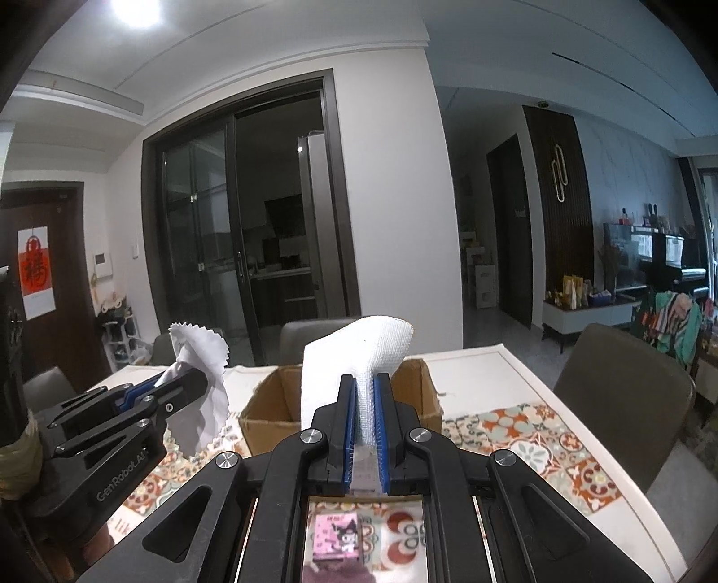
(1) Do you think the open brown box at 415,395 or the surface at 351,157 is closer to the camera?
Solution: The open brown box at 415,395 is nearer the lens.
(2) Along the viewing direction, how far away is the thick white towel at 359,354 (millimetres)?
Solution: I'd estimate 131 millimetres.
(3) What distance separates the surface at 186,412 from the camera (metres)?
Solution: Roughly 0.147 metres from the viewpoint.
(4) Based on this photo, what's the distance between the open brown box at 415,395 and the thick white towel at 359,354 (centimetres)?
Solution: Just about 30.5 centimetres.
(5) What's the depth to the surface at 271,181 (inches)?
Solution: 131.7 inches or so.
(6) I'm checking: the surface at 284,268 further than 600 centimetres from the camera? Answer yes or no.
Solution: no
